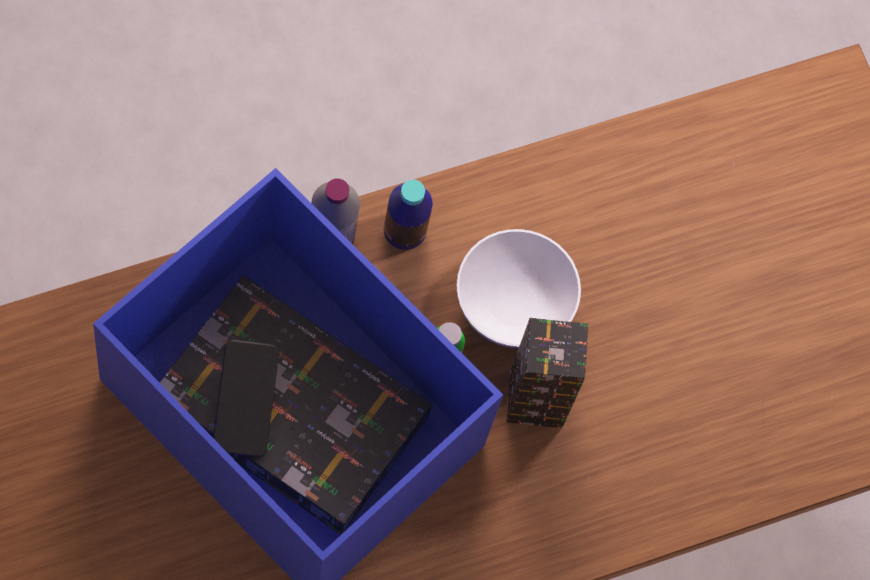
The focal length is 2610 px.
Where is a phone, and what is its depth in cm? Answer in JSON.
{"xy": [246, 397], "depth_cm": 324.8}
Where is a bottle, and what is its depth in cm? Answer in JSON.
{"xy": [408, 215], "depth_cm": 333.3}
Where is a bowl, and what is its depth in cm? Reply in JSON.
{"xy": [517, 285], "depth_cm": 342.5}
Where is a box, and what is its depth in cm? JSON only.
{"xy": [314, 407], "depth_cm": 328.7}
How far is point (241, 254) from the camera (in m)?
3.367
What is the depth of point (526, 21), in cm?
452.6
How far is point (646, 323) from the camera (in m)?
3.426
